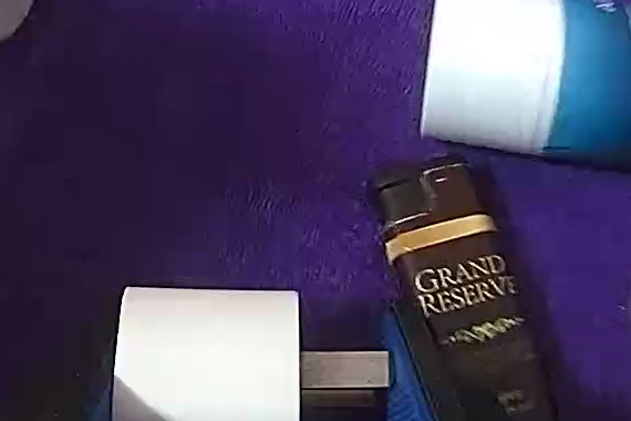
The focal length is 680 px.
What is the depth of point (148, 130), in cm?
16.6
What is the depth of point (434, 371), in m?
0.10
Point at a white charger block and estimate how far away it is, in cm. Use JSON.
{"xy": [205, 381], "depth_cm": 9.7}
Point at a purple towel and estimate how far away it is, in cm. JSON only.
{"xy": [199, 96], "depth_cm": 16.9}
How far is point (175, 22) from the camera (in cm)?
18.4
